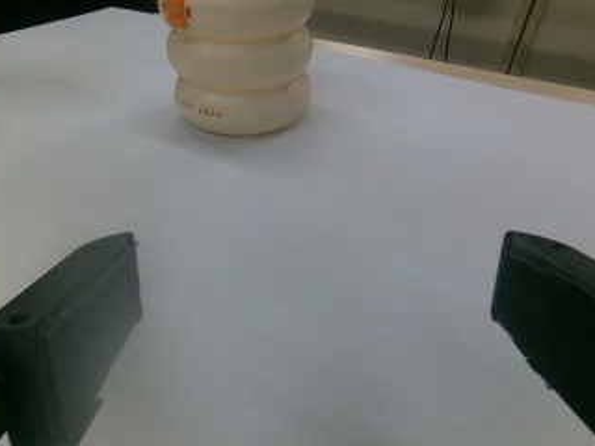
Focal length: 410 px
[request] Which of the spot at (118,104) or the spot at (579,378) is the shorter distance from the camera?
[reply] the spot at (579,378)
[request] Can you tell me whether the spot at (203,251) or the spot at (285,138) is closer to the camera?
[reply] the spot at (203,251)
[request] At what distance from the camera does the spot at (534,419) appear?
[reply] 0.138 meters
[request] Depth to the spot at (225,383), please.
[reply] 0.145 meters
